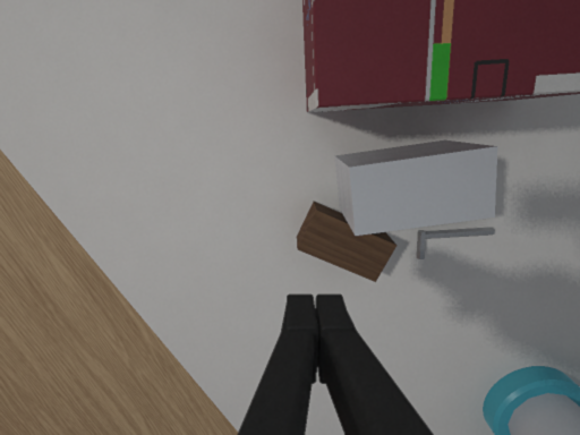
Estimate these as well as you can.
Depth to the block at 342,244, please. Give it in centimeters. Answer in JSON. -> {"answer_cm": 23.9}
How far is the box at 437,51 from the block at 342,244, in centimeters? Answer in JSON. -> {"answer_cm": 13.6}
i need the depth for the hex key at 448,235
Give it in centimeters. Answer in JSON. -> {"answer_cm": 26.2}
What is the distance between the camera and the box at 437,51, in centimeters? Answer in JSON. -> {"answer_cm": 14.6}
What's the depth of the surface at 500,67 in this frame, in centimeters? Answer in JSON. -> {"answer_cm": 14.7}
40 cm — is the surface at 194,62 closer than that to the camera? Answer in JSON. -> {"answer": true}
